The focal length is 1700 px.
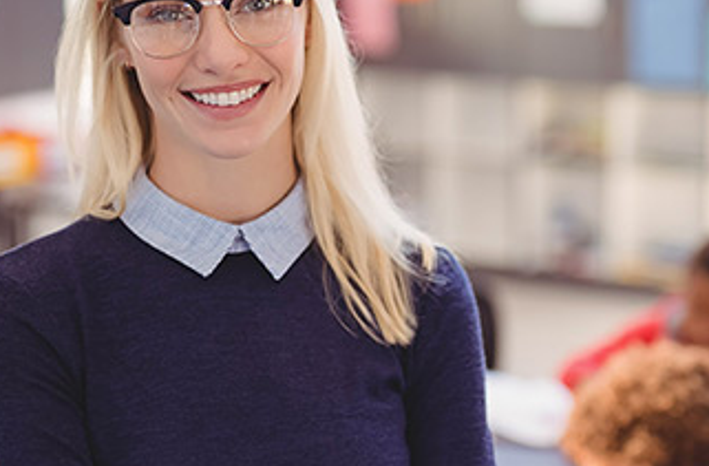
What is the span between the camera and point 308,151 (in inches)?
61.8

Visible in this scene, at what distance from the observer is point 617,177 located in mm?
7074

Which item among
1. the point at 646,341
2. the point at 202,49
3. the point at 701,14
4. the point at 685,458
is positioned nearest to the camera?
the point at 202,49

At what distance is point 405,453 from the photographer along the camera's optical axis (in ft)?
5.01

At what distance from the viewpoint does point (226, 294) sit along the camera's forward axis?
4.88ft

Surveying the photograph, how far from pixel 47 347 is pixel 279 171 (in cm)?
28

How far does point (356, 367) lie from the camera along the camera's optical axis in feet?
4.94

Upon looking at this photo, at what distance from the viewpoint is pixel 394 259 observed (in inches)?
61.6

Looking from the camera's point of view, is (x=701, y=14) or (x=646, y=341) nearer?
(x=646, y=341)

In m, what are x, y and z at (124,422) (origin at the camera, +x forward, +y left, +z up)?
(1.45, 0.20, -0.16)

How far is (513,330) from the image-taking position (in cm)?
668

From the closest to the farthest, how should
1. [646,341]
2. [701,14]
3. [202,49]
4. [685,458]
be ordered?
[202,49] → [685,458] → [646,341] → [701,14]

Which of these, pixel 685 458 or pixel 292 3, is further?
pixel 685 458

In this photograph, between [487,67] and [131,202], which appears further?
[487,67]

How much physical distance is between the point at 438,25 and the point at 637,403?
5.05 meters

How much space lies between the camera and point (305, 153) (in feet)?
5.16

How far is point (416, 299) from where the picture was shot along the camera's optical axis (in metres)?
1.56

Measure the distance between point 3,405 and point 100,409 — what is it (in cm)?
8

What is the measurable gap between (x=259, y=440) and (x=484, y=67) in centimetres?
598

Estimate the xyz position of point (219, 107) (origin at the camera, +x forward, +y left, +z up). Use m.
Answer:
(1.46, 0.12, 0.11)

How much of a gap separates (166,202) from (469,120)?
241 inches

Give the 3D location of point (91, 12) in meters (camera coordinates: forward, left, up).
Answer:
(1.51, 0.23, 0.19)

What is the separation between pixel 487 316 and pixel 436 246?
2368mm
